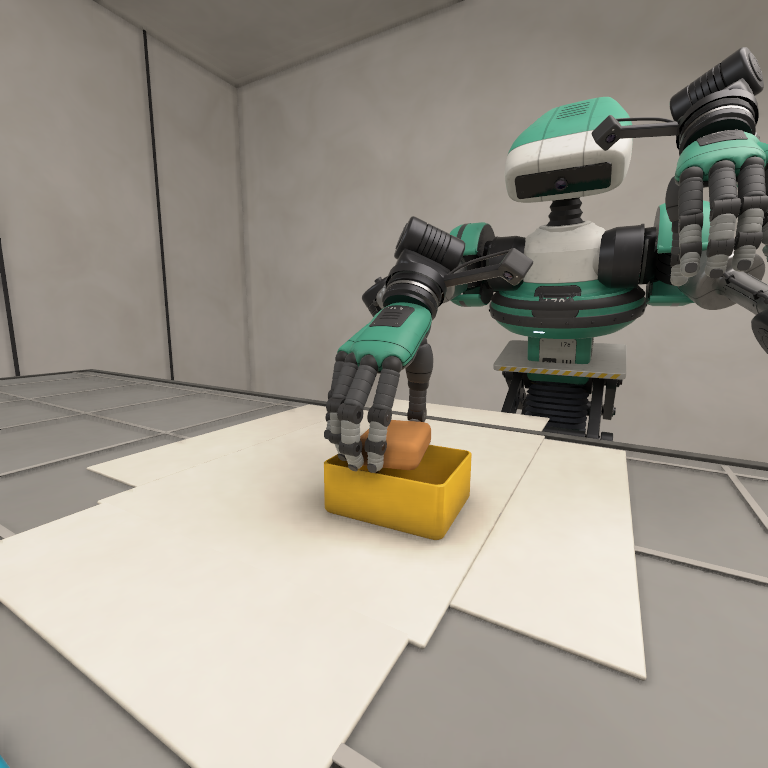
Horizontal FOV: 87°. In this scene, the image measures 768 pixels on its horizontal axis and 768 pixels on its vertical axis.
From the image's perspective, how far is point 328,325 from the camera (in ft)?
9.288

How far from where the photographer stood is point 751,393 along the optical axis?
175.7cm

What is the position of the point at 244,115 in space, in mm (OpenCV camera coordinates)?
(-1024, -1971, 2937)

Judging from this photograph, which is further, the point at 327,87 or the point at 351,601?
the point at 327,87

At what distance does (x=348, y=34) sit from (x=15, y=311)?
7.795 ft

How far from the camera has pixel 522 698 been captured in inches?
7.97

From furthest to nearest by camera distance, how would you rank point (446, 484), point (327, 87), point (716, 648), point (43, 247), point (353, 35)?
point (327, 87) > point (353, 35) > point (43, 247) > point (446, 484) > point (716, 648)

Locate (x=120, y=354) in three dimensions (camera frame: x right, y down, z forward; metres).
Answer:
(-1.583, -0.177, 2.404)

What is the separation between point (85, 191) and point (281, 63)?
1.504 m

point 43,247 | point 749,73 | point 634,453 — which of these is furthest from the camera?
point 43,247

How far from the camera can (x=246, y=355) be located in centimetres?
324.0

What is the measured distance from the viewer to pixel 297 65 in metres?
2.655

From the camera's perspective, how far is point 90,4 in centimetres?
211.7

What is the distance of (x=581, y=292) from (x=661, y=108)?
63.93 inches

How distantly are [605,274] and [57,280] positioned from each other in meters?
2.540

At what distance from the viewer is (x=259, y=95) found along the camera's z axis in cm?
284.4

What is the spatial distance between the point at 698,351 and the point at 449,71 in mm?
1931

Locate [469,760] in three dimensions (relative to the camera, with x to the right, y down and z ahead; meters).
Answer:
(0.037, 0.164, 0.174)

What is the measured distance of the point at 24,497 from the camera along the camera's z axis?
1.371 feet

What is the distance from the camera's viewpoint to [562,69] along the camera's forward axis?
76.02 inches

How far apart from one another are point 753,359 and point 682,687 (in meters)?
2.122

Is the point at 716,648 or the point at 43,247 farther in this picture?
the point at 43,247
